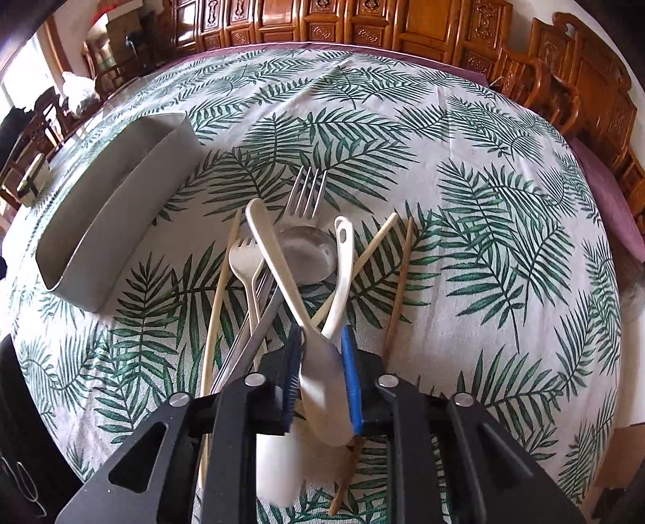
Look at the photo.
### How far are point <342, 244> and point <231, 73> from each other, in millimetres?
That's roughly 455 millimetres.

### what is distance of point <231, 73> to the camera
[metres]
Roughly 0.346 metres.

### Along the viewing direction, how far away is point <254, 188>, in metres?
Point <254, 188> sits about 0.197 metres away.

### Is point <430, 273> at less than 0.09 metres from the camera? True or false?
False.

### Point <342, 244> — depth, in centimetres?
That's 16.1 centimetres.

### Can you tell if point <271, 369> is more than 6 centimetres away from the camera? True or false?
True.

